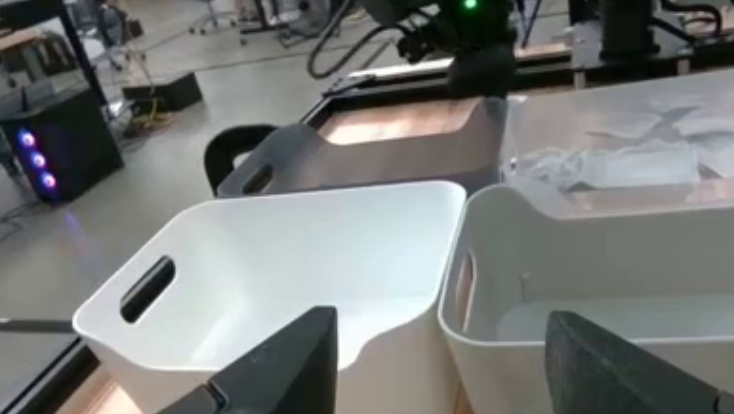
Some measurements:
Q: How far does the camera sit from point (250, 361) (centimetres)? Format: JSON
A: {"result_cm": 8.1}
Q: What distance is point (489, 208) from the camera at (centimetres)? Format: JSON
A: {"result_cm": 33.5}
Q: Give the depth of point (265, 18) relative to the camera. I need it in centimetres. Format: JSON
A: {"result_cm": 486.7}
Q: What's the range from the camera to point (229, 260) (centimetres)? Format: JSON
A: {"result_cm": 44.0}
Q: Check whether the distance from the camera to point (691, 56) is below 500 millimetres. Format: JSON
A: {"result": false}
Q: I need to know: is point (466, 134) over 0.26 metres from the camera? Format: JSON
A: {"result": true}
